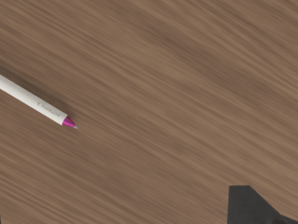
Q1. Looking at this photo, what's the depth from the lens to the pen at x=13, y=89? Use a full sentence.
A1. The estimated depth of the pen at x=13, y=89 from the camera is 204 mm.

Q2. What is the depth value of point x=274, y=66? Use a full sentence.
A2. The range from the camera to point x=274, y=66 is 228 mm.

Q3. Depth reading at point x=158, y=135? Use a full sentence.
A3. Point x=158, y=135 appears at a camera distance of 222 mm.

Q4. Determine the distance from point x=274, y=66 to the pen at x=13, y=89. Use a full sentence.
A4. Point x=274, y=66 and the pen at x=13, y=89 are 199 mm apart.

